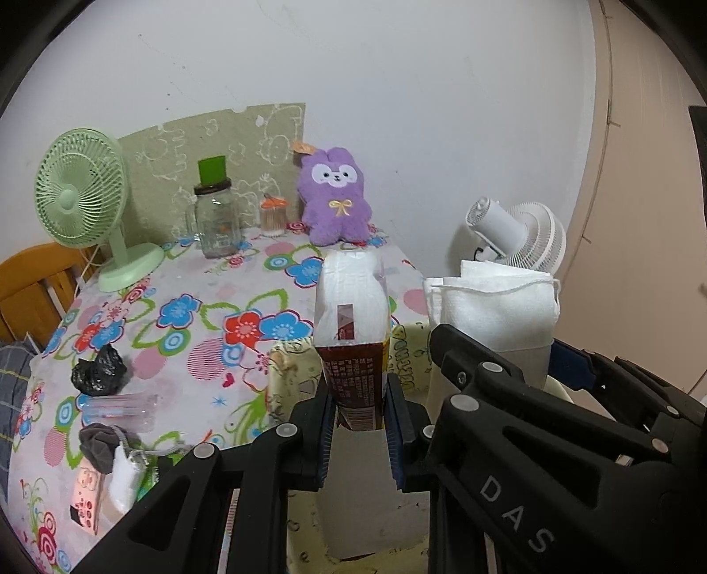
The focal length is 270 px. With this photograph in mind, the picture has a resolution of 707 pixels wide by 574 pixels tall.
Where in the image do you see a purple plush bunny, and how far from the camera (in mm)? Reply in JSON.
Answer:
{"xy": [334, 197], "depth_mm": 482}

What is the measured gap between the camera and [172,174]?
17.42 inches

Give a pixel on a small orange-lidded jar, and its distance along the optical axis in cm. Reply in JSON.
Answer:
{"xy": [272, 217], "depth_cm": 51.1}

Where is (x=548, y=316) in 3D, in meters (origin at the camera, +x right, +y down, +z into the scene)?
(0.090, 0.003, 0.105)

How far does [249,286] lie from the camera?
39.6 centimetres

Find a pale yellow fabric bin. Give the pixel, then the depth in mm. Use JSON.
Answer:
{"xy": [287, 367], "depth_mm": 172}

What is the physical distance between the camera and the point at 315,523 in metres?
0.12

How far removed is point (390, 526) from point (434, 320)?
159mm

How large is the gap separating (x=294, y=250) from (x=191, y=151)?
334 millimetres

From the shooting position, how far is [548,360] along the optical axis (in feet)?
0.37

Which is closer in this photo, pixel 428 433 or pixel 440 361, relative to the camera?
pixel 428 433

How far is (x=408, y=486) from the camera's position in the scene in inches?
2.40

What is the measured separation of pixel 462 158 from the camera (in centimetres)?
62.4

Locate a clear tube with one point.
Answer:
(119,406)

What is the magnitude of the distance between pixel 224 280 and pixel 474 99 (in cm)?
74.6

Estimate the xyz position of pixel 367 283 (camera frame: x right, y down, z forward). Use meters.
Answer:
(0.004, -0.009, 0.092)

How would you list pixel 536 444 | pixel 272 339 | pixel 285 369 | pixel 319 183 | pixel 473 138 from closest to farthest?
pixel 536 444 < pixel 285 369 < pixel 272 339 < pixel 319 183 < pixel 473 138

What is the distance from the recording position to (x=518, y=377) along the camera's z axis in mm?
74

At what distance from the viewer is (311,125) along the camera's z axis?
19.08 inches

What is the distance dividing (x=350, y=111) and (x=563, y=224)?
94.1cm

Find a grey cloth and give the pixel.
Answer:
(102,446)

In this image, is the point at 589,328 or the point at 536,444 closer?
the point at 536,444

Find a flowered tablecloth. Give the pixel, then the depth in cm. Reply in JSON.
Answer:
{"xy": [190, 309], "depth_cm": 34.5}
